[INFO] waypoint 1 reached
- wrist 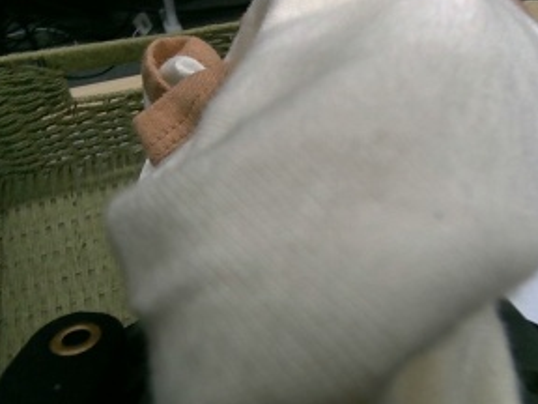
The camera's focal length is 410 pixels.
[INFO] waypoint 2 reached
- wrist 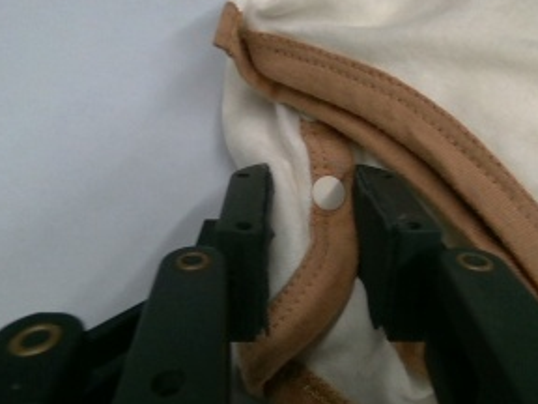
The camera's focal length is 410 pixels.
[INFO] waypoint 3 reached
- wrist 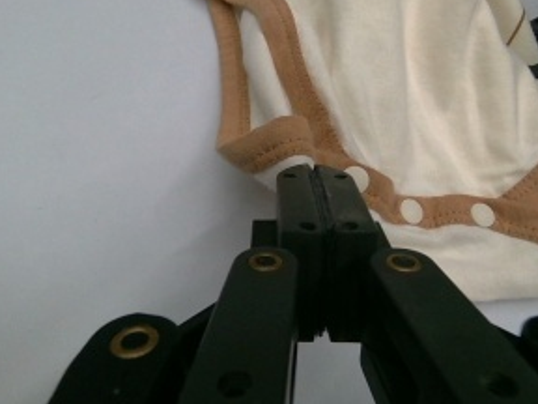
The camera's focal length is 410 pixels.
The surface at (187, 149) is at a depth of 15.5 cm.
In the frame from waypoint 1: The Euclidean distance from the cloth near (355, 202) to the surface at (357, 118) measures 1.4 cm.
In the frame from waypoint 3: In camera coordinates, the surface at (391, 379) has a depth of 6.9 cm.
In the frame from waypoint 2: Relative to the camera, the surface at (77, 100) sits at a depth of 12.1 cm.
